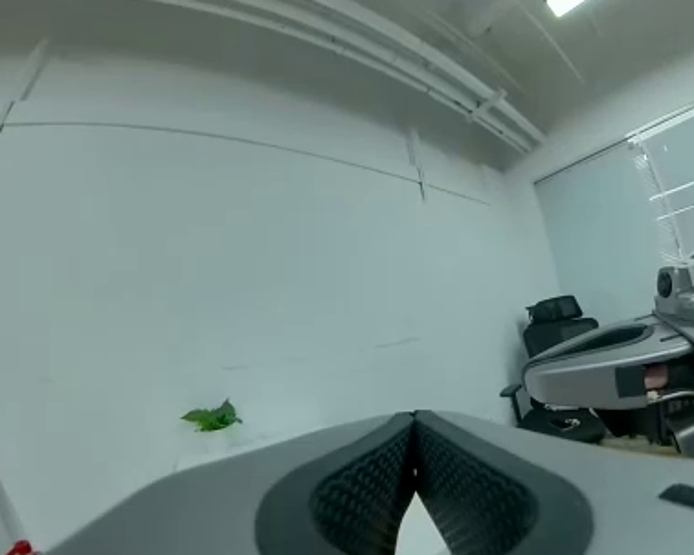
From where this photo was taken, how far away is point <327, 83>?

Roughly 170 cm.

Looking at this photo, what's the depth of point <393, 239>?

Roughly 160 cm.

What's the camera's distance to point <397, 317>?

Roughly 148 cm.

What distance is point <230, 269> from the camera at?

Roughly 117 cm.

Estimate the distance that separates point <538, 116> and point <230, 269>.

Roughly 300 cm.

